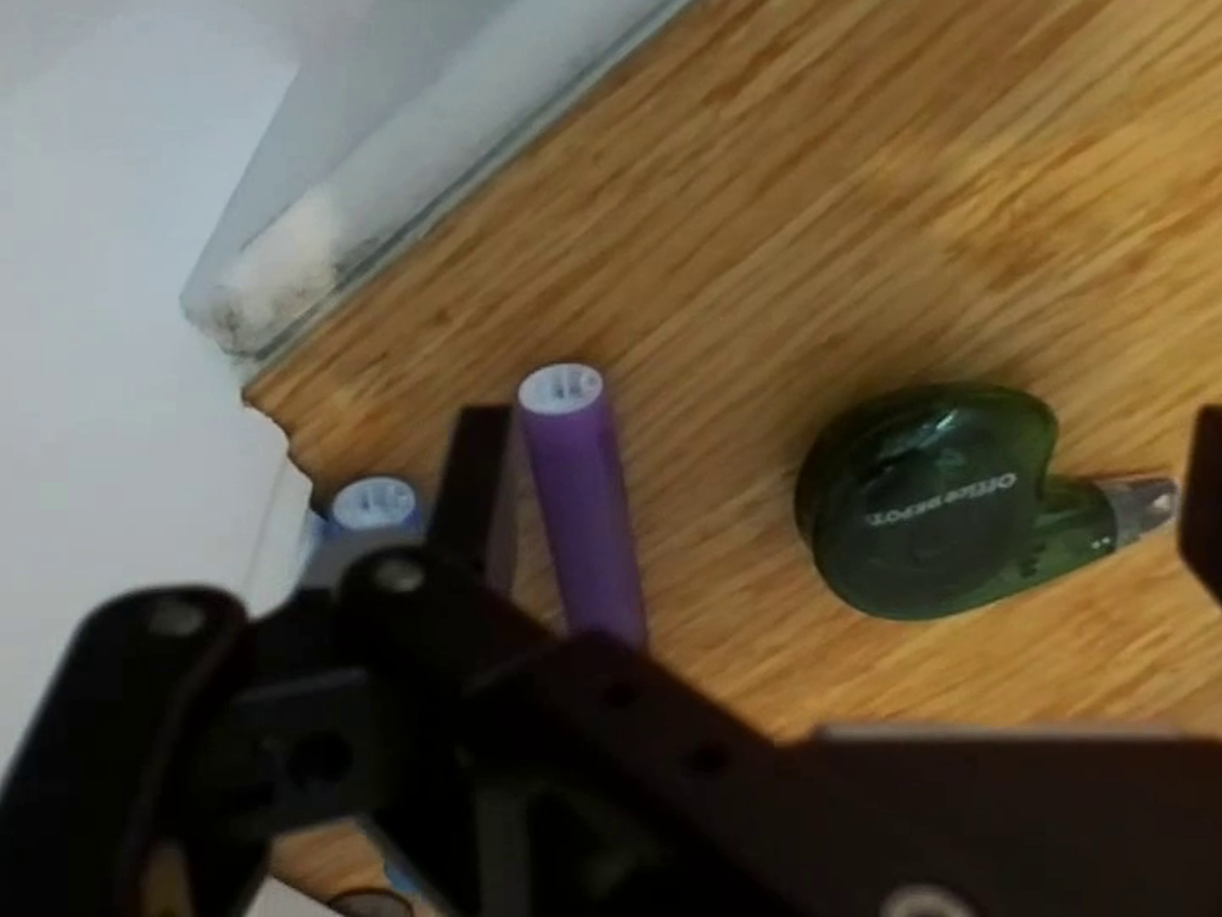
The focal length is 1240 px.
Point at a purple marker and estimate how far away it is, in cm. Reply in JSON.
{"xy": [569, 435], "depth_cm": 23.2}
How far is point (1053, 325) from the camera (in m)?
0.24
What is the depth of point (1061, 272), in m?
0.24
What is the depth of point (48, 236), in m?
0.23
